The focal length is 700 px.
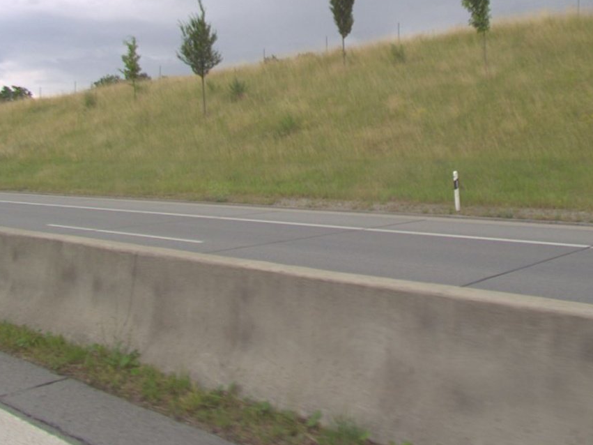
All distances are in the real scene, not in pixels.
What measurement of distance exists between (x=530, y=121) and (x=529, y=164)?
366 centimetres

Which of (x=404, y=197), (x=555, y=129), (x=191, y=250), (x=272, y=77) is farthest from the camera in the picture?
(x=272, y=77)

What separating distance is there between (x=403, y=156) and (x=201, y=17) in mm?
19008

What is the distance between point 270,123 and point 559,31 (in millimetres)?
14562

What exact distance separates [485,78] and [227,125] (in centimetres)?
1374

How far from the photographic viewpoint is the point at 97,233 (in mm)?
16420

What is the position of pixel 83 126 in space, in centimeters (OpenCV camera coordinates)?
(-1456, -643, 4779)

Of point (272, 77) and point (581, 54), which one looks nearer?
point (581, 54)

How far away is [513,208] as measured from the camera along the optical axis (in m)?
18.7

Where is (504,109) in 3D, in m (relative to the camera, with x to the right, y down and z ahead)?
(7.80, -4.10, 25.52)

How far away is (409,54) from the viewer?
36342 millimetres

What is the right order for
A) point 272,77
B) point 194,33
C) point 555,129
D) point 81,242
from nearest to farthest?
point 81,242 < point 555,129 < point 194,33 < point 272,77

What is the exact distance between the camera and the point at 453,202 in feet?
66.1

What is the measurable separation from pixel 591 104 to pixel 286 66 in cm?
2459

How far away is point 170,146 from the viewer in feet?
119

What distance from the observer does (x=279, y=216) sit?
20.2 m

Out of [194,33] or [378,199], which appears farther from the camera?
[194,33]

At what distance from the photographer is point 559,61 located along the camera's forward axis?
2874 cm

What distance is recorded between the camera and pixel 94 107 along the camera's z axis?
51.2m

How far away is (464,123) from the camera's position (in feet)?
84.9

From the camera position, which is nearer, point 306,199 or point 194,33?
point 306,199

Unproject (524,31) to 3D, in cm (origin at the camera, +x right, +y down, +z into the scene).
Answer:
(1142, -926, 3367)

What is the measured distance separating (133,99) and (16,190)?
15717mm
